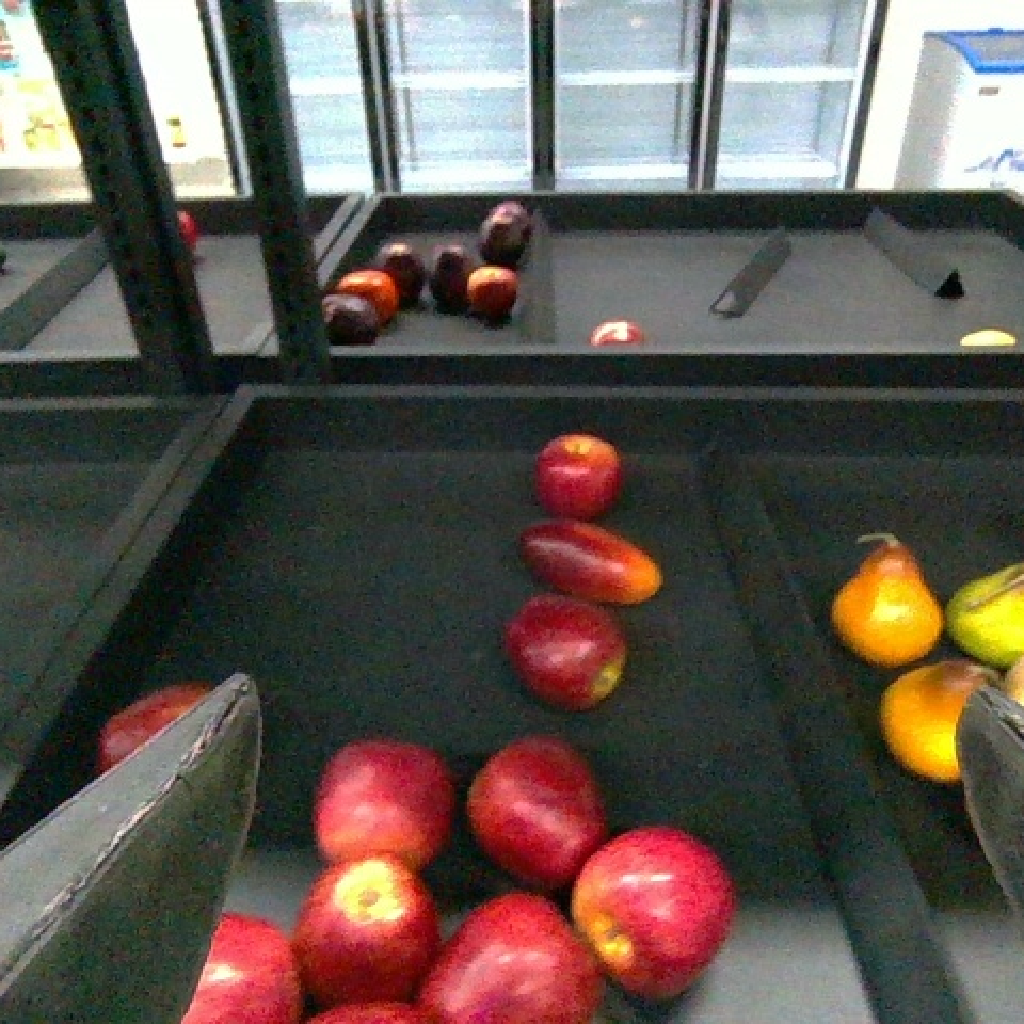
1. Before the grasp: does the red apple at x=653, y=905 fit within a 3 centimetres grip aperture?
No.
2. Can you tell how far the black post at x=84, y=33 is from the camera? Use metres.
0.740 metres.
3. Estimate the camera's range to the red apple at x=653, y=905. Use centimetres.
43.6 centimetres.
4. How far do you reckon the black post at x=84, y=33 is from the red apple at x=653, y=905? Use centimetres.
83.5 centimetres.
